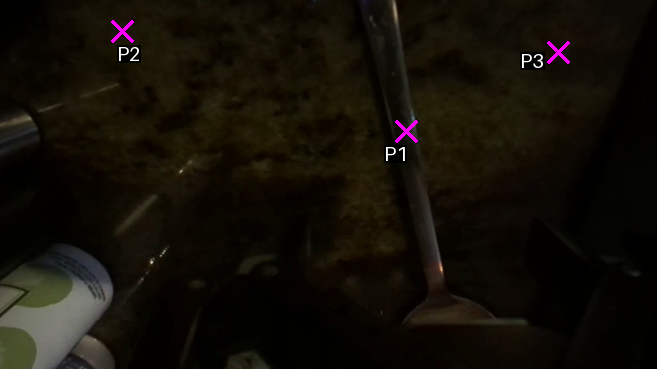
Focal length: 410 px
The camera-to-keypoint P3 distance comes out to 17 centimeters.
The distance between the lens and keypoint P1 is 18 centimeters.
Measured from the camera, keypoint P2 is 18 centimeters away.
